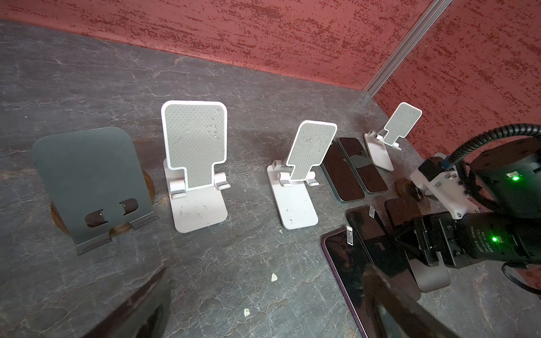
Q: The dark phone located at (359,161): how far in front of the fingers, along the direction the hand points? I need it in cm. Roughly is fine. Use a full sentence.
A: The gripper's remaining advance to be level with the dark phone located at (359,161) is 34cm.
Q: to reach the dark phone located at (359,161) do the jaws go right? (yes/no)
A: Yes
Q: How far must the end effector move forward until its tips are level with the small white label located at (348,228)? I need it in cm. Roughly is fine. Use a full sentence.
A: The approach depth from the fingertips to the small white label located at (348,228) is about 18cm.
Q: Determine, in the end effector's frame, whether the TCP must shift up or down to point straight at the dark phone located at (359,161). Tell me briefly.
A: Move the gripper down.
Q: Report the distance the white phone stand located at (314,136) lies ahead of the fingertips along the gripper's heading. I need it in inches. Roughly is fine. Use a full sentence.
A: Looking down the gripper's axis, the fingertips are behind the white phone stand located at (314,136) by 7in.
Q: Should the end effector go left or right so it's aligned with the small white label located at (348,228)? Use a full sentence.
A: To line up with the small white label located at (348,228), the gripper must shift right.
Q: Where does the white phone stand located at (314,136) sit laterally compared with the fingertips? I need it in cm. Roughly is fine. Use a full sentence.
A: The side-to-side move that centers the gripper on the white phone stand located at (314,136) is 7cm right.
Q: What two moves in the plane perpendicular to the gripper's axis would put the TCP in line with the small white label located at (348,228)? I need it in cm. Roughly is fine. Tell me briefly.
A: You'd move 14cm right and 14cm down.
